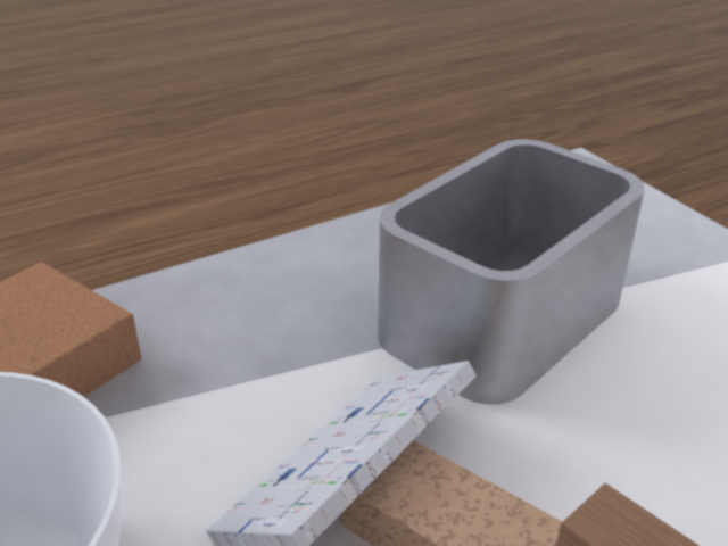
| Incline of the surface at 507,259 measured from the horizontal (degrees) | 0 degrees |
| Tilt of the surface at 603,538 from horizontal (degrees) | 0 degrees |
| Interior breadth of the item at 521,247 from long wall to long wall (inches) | 3.5 inches |
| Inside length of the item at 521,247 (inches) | 5.7 inches |
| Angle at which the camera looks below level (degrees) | 35 degrees |
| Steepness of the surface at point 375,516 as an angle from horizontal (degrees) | 90 degrees |
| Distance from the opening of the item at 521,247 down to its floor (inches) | 3.1 inches |
